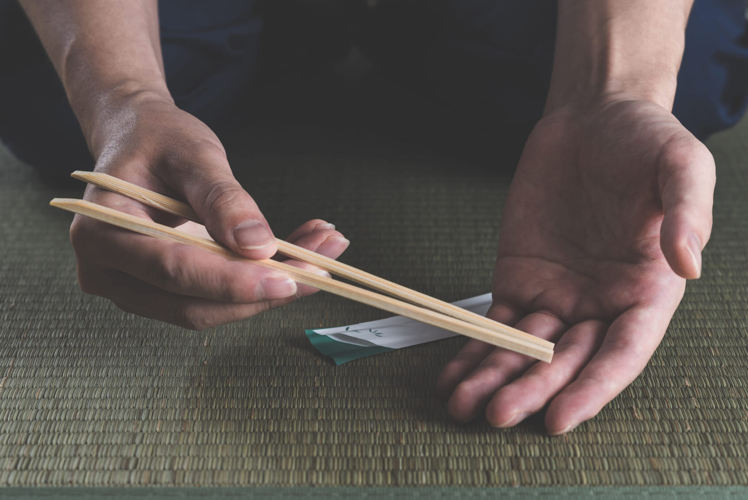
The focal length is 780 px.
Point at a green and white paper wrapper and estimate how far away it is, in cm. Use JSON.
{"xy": [385, 334], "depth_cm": 38.2}
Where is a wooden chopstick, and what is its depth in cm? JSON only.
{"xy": [311, 280], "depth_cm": 31.6}
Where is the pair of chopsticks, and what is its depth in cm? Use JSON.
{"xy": [326, 283], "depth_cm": 31.4}
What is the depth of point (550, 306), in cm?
35.9
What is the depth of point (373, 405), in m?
0.348
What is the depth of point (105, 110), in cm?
38.8
